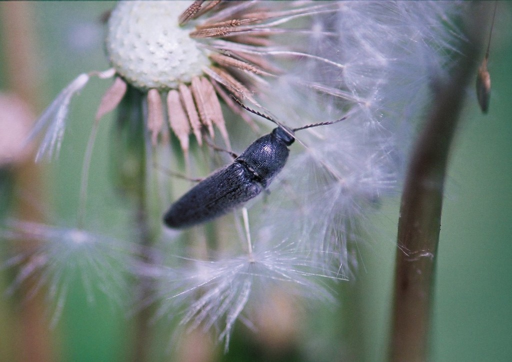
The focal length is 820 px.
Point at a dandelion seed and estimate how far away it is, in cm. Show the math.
Location: (239, 285)
Opposite edges: (161, 299), (342, 276)
Apparent size = sqrt((342 - 161)^2 + (299 - 276)^2) = 182 px
Real size ≈ 1.1 cm
Depth = focal length * real size / apparent size = 820 * 1.1 / 182 = 5.0 cm
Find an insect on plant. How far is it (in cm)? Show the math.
Location: (236, 178)
Opposite edges: (168, 226), (345, 117)
Apparent size = sqrt((345 - 168)^2 + (226 - 117)^2) = 208 px
Real size ≈ 1.3 cm
Depth = focal length * real size / apparent size = 820 * 1.3 / 208 = 5.1 cm
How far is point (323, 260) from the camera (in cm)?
4.8
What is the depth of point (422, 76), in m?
0.046
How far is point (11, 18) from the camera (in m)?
0.064
